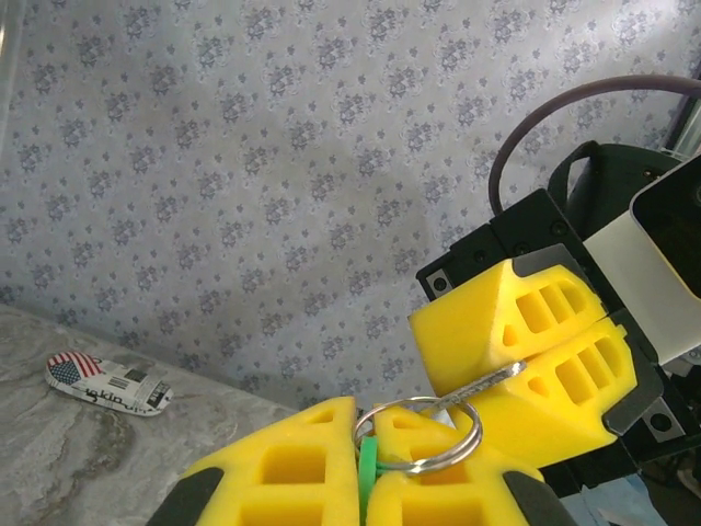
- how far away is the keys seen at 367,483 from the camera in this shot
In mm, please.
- The camera is 62mm from the keys seen at 367,483.
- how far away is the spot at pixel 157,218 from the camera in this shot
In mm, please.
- The camera is 723mm from the spot at pixel 157,218.
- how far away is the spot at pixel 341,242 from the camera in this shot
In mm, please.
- The camera is 728mm from the spot at pixel 341,242.
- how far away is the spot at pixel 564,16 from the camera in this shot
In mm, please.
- The camera is 634mm from the spot at pixel 564,16.
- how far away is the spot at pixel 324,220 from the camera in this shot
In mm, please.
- The camera is 719mm from the spot at pixel 324,220.
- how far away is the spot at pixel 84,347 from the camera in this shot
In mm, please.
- The camera is 662mm from the spot at pixel 84,347.
